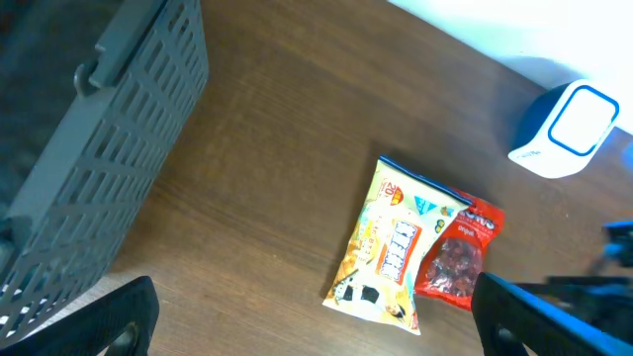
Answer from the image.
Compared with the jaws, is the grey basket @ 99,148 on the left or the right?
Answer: With the gripper as reference, the grey basket @ 99,148 sits to the left.
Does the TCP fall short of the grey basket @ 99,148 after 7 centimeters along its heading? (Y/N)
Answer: Y.
